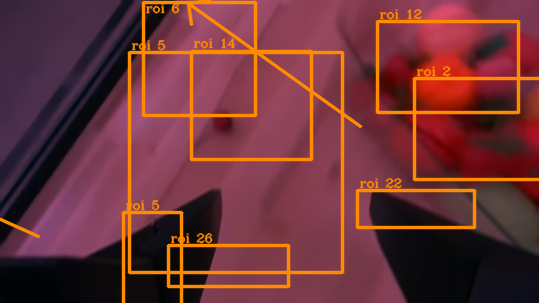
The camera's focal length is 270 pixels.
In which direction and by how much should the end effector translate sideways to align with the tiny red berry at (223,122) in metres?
0.062 m to the left
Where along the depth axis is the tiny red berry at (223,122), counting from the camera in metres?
0.289 m
